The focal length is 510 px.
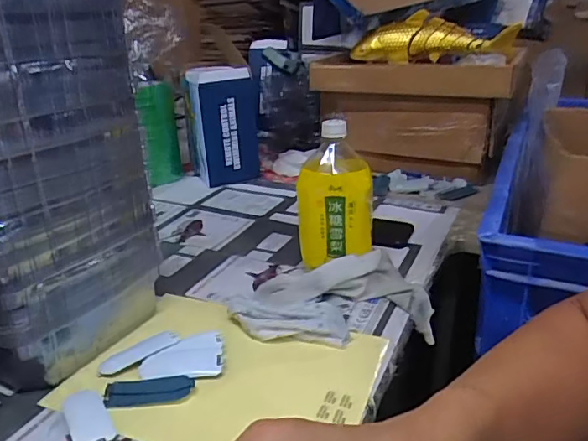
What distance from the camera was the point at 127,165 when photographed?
51.7 centimetres

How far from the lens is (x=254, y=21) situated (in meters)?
1.296

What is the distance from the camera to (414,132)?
1007 mm

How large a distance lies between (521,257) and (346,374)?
23.5 cm

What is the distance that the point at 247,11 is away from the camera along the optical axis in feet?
4.156

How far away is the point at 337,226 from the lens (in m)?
0.643

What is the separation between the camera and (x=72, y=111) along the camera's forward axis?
44.6 cm

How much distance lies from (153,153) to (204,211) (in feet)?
0.664

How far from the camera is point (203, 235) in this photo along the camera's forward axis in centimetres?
81.2

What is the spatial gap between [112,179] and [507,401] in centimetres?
39.1

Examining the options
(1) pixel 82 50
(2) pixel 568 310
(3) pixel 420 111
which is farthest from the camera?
(3) pixel 420 111

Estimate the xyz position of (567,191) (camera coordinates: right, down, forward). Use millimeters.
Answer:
(300, -32, 564)

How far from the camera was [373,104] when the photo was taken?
1009 mm

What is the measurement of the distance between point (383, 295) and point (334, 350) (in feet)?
0.408

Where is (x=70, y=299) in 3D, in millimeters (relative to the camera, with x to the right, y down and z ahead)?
(-217, 77, 484)

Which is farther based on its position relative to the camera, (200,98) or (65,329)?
(200,98)

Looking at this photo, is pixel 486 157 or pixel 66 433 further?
pixel 486 157

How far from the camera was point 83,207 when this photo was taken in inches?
18.69

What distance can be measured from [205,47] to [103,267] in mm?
998

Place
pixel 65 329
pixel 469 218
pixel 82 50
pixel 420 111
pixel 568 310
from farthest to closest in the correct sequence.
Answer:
1. pixel 420 111
2. pixel 469 218
3. pixel 65 329
4. pixel 82 50
5. pixel 568 310

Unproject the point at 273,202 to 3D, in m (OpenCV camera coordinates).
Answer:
(-0.038, -0.034, 0.941)

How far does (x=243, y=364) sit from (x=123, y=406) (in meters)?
0.121

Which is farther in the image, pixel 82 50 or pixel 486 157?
pixel 486 157
